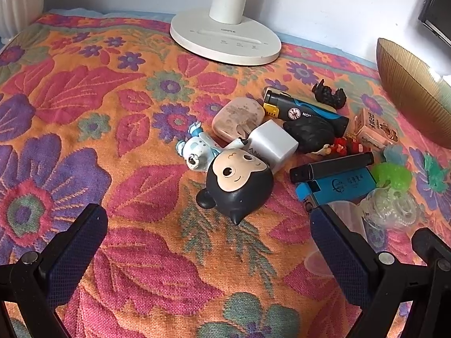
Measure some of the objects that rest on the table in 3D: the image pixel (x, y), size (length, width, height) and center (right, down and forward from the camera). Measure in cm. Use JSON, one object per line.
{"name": "black cartoon head toy", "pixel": [238, 183], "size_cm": [3.6, 3.2, 3.4], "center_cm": [0.4, 1.4, 14.1]}

